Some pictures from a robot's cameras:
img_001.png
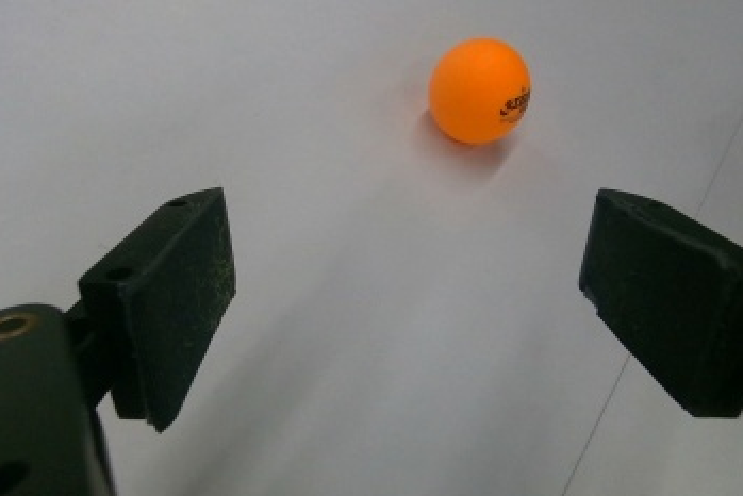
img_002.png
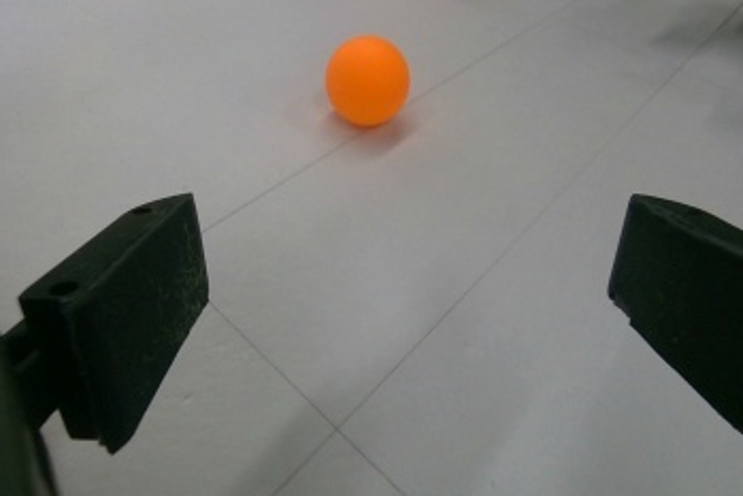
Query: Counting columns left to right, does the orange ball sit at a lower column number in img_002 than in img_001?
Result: yes
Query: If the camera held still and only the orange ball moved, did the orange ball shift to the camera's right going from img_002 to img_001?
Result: yes
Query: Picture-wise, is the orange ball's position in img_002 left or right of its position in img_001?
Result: left
